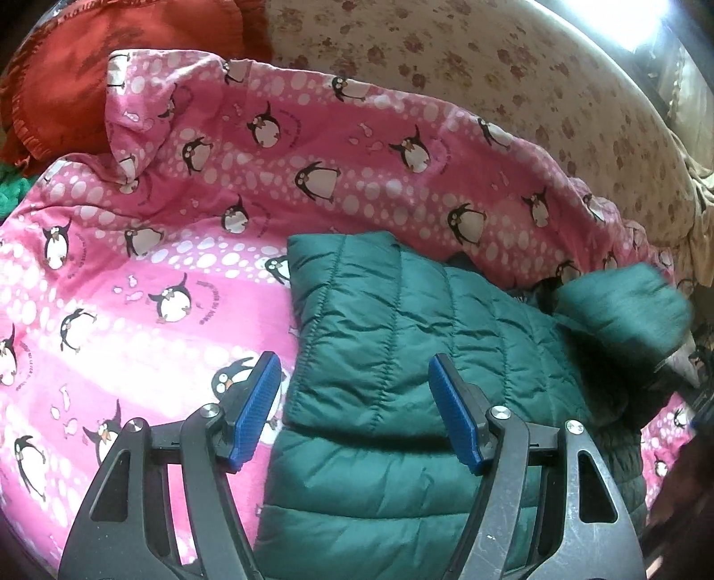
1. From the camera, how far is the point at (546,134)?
28 cm.
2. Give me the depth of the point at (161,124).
22 cm.
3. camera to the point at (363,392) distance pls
15 cm.
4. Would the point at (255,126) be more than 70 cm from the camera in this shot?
No.
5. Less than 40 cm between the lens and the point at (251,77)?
Yes.
